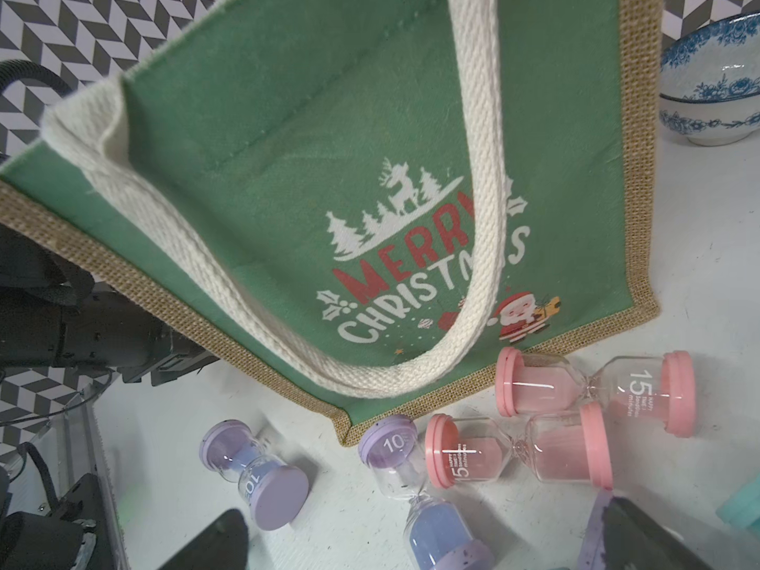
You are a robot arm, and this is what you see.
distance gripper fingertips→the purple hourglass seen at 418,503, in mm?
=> 136 millimeters
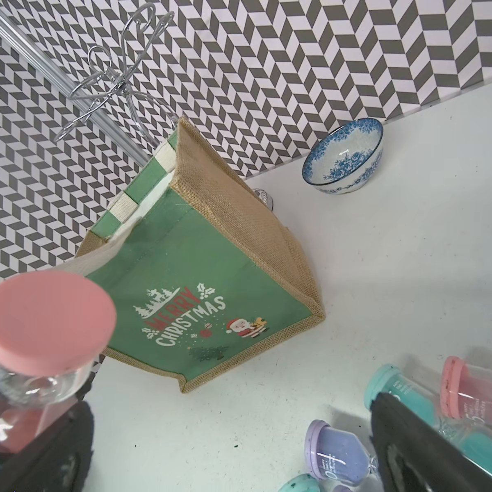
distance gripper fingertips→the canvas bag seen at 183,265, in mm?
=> 186 millimeters
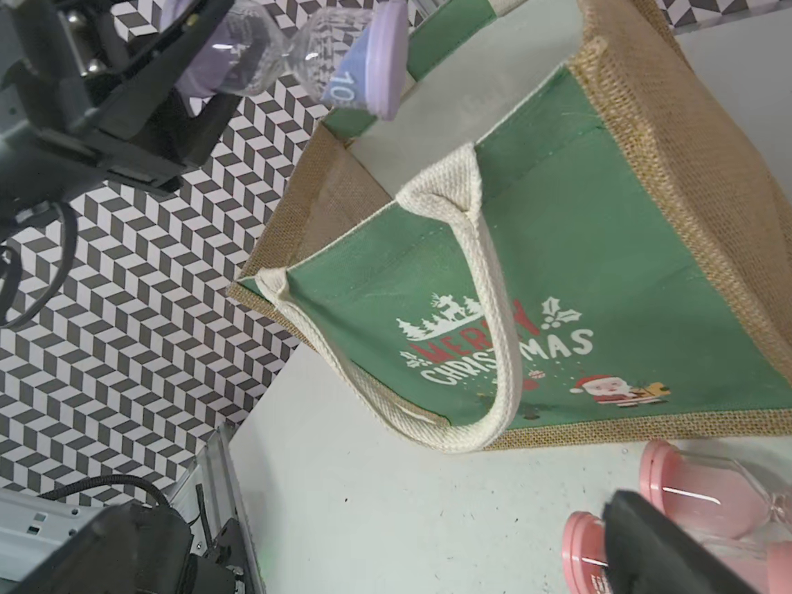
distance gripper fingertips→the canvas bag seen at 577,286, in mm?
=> 167 millimeters
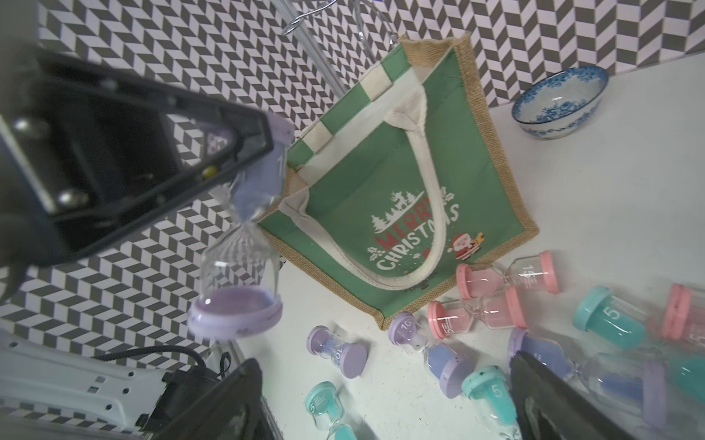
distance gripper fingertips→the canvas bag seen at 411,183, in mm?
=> 180 millimeters
